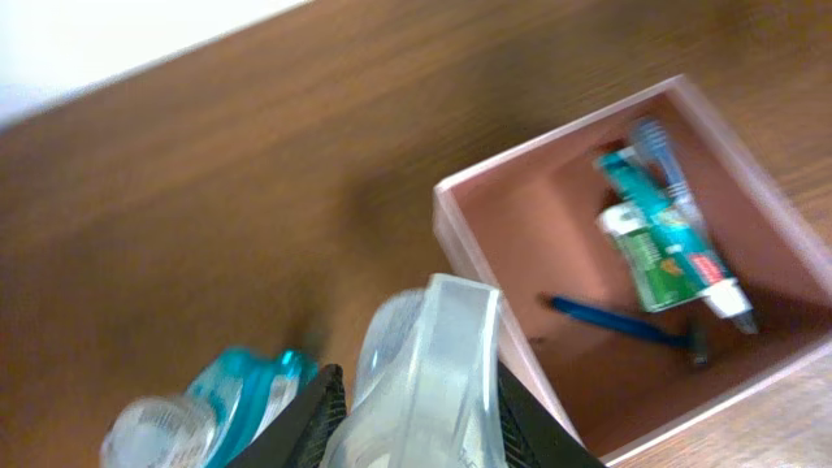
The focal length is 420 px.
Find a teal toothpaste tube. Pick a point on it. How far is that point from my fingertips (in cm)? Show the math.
Where the fingertips would meet: at (413, 384), depth ≈ 9.5 cm
Teal toothpaste tube: at (683, 245), depth ≈ 30.2 cm
Forward = object depth − fingertip depth = 30.2 − 9.5 = 20.7 cm
Right of the fingertips ≈ 19.3 cm
Down from the fingertips ≈ -2.7 cm
Straight-line distance = √(forward² + right² + down²) = √(20.7² + 19.3² + (-2.7)²) = 28.4 cm
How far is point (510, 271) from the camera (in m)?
0.350
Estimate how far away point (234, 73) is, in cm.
42.8
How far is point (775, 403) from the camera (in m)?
0.312
